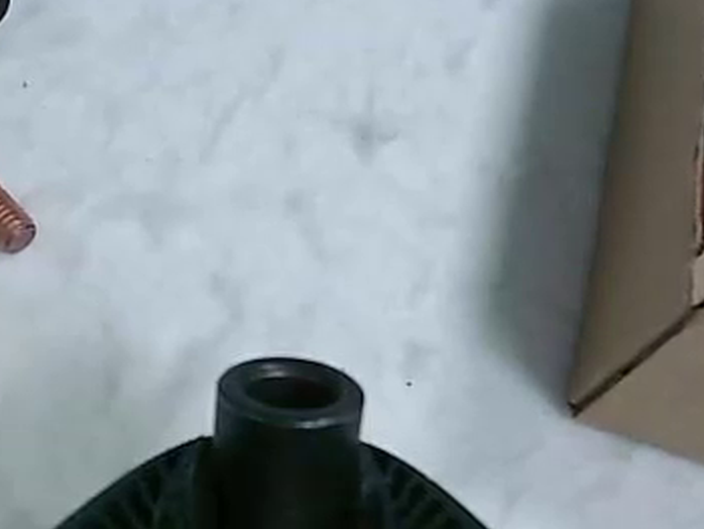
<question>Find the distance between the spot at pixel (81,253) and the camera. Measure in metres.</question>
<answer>0.197</answer>
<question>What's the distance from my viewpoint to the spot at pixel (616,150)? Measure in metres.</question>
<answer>0.232</answer>
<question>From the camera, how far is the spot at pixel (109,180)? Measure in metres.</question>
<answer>0.208</answer>
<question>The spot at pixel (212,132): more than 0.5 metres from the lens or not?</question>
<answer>no</answer>
